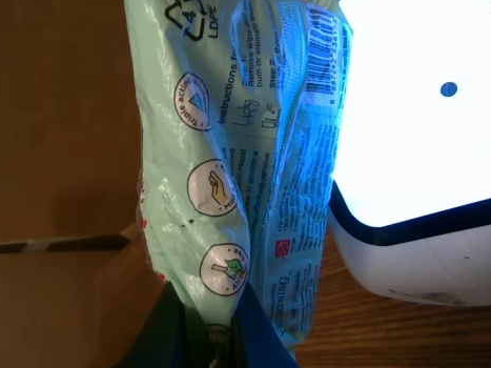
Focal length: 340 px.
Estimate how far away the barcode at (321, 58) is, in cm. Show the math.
True size: about 2.6 cm
Edges: (320, 92), (323, 10)
Apparent size = sqrt((323 - 320)^2 + (92 - 10)^2) = 82 px
Distance = focal length * true size / apparent size = 340 * 2.6 / 82 = 10.8 cm
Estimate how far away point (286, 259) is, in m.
0.11
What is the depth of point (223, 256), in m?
0.07
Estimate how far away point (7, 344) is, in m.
0.66
